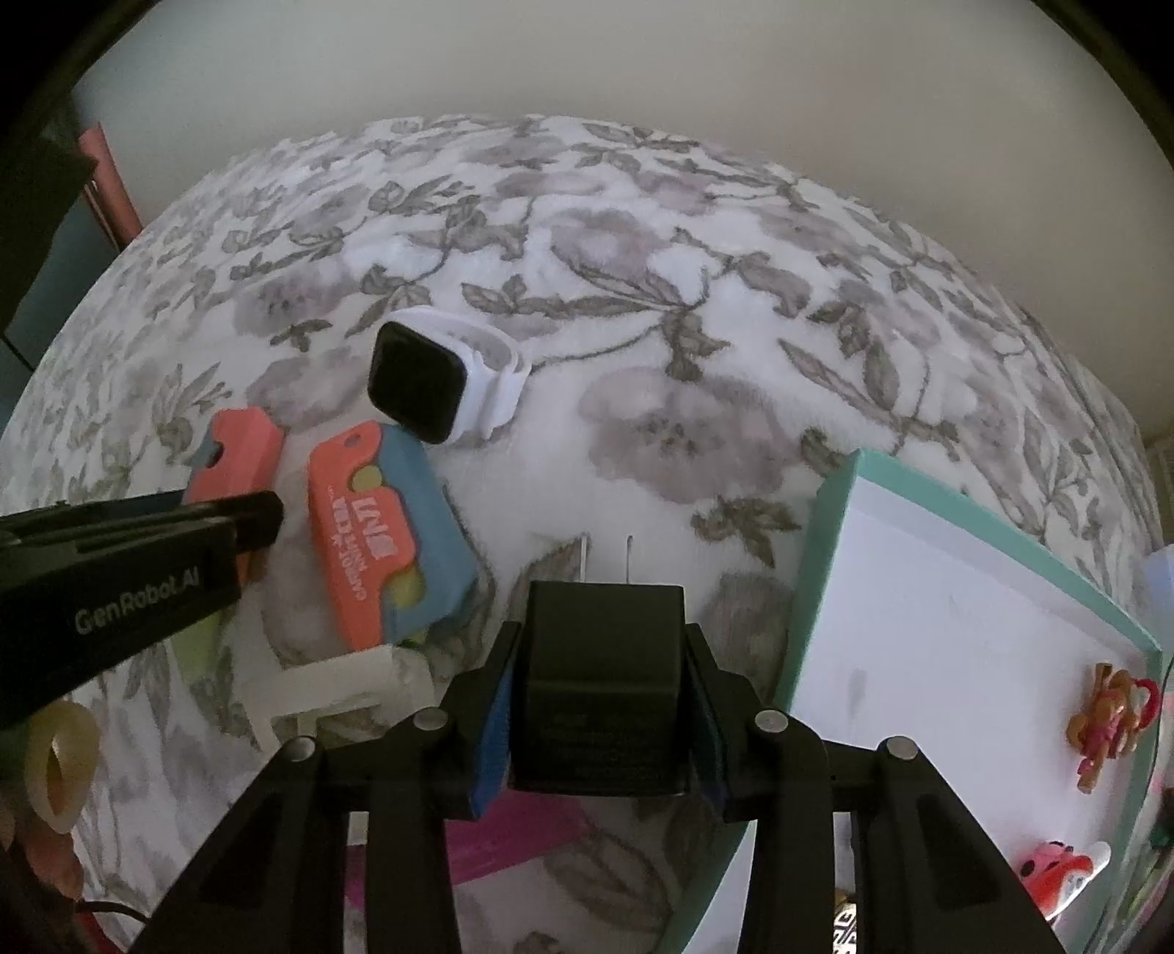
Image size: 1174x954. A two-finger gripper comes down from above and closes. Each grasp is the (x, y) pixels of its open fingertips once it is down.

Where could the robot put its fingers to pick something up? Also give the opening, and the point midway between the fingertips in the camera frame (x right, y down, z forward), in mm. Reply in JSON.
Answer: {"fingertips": [[285, 597], [518, 494]], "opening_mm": 86, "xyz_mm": [-62, 10, 128]}

